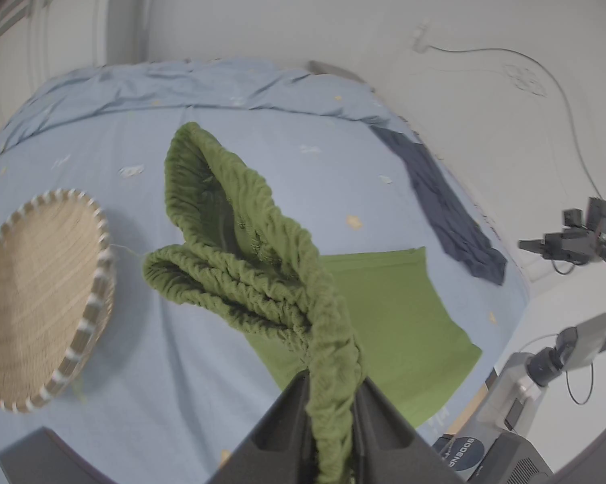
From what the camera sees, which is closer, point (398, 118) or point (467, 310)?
point (467, 310)

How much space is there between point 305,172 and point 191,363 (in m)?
0.411

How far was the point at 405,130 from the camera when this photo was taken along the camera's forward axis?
882 mm

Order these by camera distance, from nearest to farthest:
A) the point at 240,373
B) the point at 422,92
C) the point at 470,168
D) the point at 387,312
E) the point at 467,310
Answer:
1. the point at 240,373
2. the point at 387,312
3. the point at 467,310
4. the point at 470,168
5. the point at 422,92

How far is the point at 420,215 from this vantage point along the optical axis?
512 mm

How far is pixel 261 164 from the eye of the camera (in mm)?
437

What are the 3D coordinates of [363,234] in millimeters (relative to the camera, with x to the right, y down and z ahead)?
(119, -16, 403)

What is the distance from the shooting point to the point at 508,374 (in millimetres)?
280

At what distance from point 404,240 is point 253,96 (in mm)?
598

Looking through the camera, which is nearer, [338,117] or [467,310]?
[467,310]

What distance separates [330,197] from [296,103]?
1.380 ft

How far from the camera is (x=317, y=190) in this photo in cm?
43.7

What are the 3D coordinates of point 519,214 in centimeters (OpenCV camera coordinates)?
(86.3, -13.9, 57.5)

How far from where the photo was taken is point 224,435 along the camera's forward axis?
0.169 m

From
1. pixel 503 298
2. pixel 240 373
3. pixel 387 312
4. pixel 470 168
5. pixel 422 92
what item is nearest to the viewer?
pixel 240 373

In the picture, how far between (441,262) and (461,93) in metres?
0.907

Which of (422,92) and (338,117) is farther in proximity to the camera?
(422,92)

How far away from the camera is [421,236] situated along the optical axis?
1.515ft

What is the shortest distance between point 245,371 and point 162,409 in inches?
4.36

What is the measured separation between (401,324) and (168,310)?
13.06 inches

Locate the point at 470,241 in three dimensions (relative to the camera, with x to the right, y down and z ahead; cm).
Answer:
(50.8, -1.3, 51.6)

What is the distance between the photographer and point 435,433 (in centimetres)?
20.6

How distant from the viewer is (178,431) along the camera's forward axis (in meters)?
0.158
